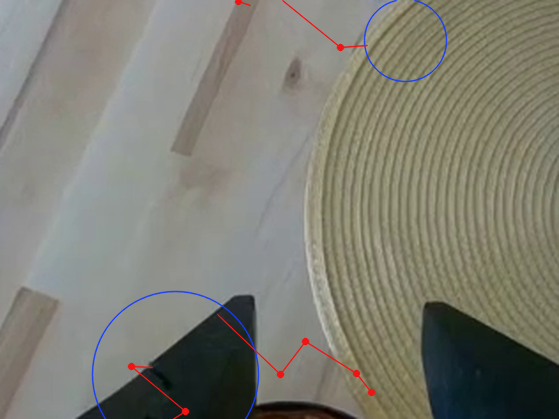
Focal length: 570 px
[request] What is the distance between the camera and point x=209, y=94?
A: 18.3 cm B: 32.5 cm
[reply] B
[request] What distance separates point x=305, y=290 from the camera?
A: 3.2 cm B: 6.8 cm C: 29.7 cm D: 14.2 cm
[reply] C
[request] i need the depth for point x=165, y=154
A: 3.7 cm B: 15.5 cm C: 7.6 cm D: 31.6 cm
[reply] D
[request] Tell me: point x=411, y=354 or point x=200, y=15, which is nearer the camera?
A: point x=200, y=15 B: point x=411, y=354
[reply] B
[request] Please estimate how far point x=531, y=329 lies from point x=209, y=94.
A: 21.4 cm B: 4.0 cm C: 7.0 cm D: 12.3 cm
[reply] A
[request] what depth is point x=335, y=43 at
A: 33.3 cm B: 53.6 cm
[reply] A
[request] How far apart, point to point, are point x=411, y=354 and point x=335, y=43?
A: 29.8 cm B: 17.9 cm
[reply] B
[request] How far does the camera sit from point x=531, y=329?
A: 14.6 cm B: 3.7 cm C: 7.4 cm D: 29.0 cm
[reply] D
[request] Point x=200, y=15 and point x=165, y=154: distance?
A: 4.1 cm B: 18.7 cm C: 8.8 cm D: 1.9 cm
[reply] C
